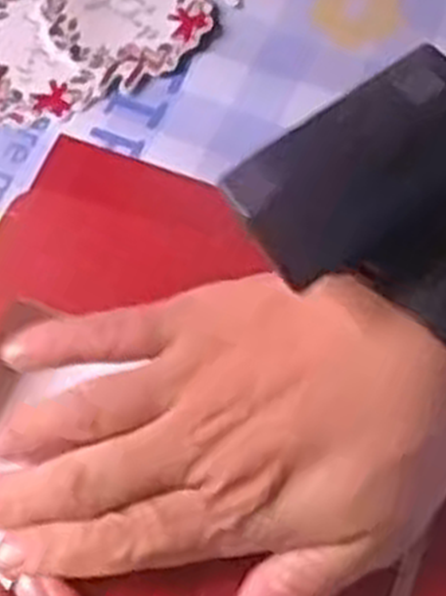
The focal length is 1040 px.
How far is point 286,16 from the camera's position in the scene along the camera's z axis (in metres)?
0.42

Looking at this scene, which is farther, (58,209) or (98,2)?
(98,2)

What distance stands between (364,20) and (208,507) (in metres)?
0.21

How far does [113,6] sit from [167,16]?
2.3 centimetres

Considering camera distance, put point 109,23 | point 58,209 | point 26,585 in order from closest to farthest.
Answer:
point 26,585 → point 58,209 → point 109,23

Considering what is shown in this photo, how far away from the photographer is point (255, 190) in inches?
10.09

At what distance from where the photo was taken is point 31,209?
1.233 ft

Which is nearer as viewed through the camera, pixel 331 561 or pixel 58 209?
pixel 331 561

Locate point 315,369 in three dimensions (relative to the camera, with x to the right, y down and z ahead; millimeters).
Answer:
(25, 19, 287)

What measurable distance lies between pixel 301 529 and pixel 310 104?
175 mm

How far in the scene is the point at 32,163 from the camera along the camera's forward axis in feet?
1.31

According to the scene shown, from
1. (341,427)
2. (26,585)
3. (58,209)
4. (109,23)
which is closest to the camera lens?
(341,427)

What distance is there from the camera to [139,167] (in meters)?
0.39

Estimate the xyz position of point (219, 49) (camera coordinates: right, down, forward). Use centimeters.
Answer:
(-0.1, -10.1, 41.6)

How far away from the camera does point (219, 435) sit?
11.80 inches

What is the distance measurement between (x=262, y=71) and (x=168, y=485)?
7.13 inches

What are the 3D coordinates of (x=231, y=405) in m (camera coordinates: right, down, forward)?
(0.002, 0.030, 0.299)

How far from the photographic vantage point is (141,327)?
319 millimetres

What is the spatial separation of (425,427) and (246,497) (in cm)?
5.4

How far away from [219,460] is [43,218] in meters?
0.12

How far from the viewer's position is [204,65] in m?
0.41

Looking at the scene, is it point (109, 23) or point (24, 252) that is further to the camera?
point (109, 23)

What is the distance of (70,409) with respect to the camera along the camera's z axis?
1.050ft
